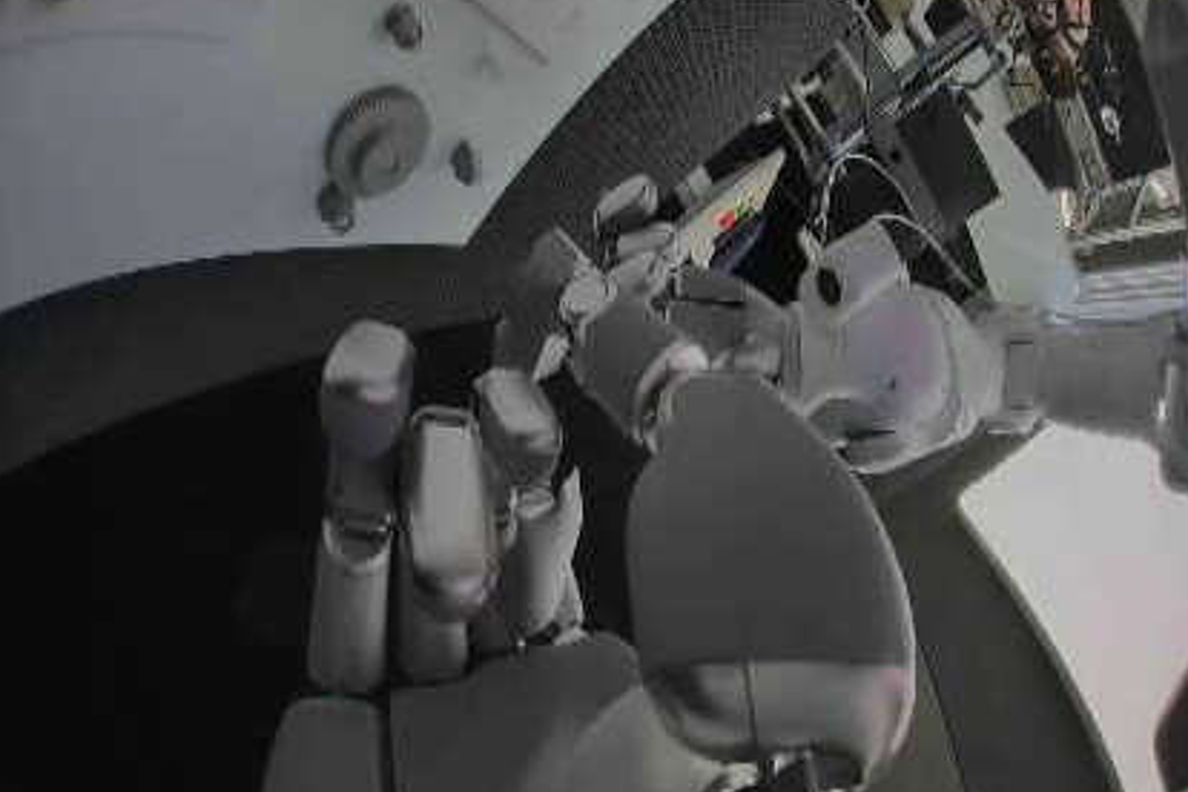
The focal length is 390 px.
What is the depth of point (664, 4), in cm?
21.8
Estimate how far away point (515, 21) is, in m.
0.166
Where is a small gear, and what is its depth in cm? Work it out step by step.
Location: (380, 136)
Opposite edges: (377, 90), (377, 193)
Apparent span = 193 − 90 = 103 px
Physical span ≈ 4.6 cm
Depth = focal length × physical span / apparent span = 390 × 4.6 / 103 = 17.4 cm
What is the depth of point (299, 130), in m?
0.140
